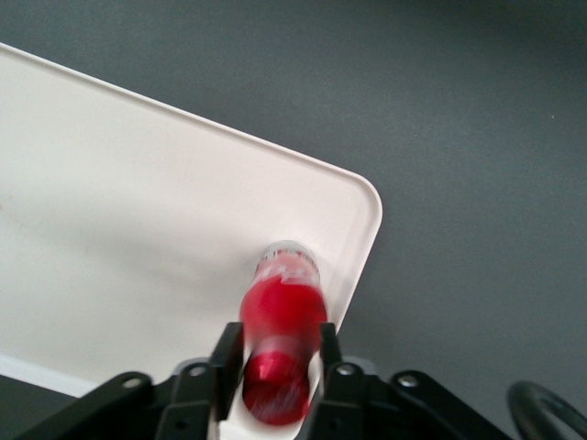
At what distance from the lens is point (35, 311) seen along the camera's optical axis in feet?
0.993

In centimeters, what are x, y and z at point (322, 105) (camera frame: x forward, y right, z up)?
(29.1, 2.0, 9.4)

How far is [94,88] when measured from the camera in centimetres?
28.3

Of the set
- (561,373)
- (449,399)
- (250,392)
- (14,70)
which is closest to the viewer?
(449,399)

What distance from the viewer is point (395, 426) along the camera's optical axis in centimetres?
9.4

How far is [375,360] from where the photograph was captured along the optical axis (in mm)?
316

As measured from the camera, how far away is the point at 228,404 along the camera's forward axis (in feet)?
0.427

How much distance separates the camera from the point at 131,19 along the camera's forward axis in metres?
0.279

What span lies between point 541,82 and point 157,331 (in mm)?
391

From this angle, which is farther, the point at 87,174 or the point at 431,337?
the point at 431,337

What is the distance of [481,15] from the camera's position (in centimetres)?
28.6

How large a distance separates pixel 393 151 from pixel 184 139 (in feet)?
0.567

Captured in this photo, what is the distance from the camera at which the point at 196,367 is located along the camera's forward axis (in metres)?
0.114

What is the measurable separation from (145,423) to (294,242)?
0.223m

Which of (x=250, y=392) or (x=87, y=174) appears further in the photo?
(x=87, y=174)

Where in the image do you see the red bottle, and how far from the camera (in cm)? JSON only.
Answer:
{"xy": [282, 326], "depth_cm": 15.0}

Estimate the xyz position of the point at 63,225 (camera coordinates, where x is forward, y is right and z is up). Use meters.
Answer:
(0.295, -0.197, -0.004)

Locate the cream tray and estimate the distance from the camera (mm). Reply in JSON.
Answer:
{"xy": [138, 203], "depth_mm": 294}

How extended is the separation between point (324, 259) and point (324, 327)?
164 millimetres
